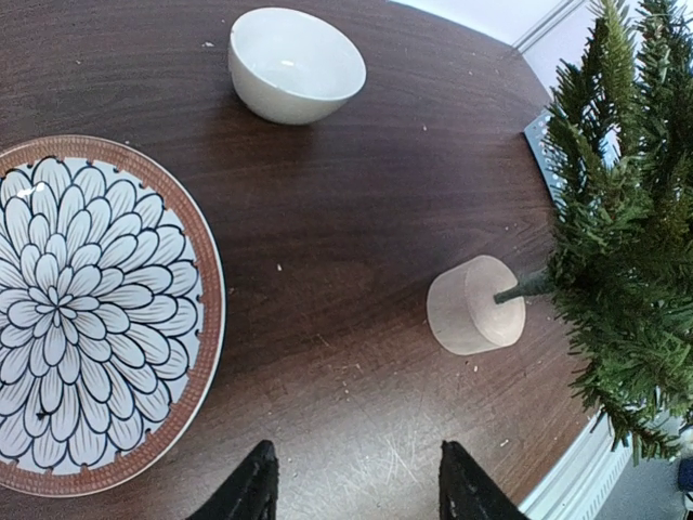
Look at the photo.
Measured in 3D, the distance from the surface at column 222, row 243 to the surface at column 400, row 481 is 21.7 cm.
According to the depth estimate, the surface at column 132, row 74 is 24.0 cm from the camera.
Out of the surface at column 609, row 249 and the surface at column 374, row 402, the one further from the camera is the surface at column 374, row 402.
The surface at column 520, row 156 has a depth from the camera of 49.1 cm.
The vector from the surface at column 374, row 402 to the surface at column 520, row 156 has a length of 42.7 cm.
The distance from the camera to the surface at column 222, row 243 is 23.9 cm.
